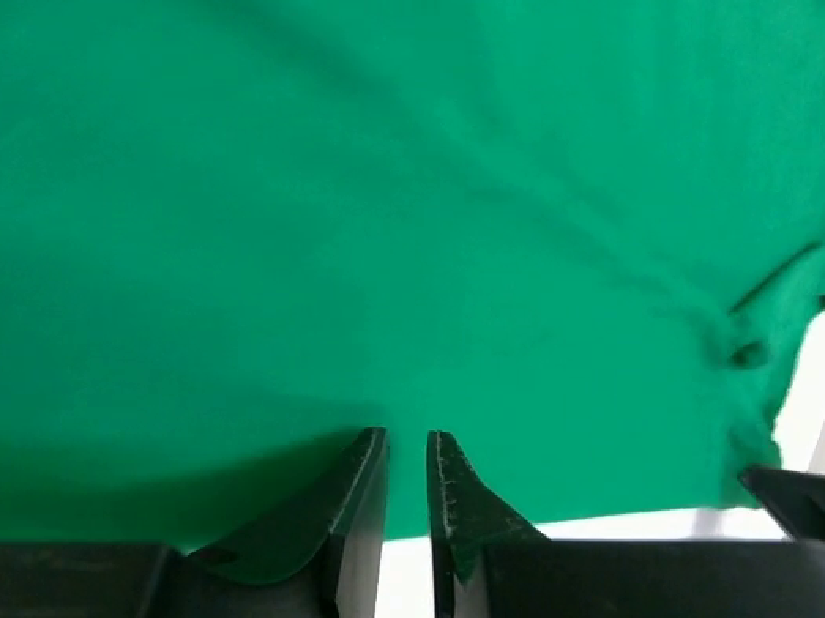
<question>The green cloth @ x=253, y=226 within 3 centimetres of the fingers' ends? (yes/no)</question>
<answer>No</answer>
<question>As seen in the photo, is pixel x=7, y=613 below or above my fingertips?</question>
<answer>Below</answer>
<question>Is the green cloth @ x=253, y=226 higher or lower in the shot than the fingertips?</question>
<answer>Higher</answer>
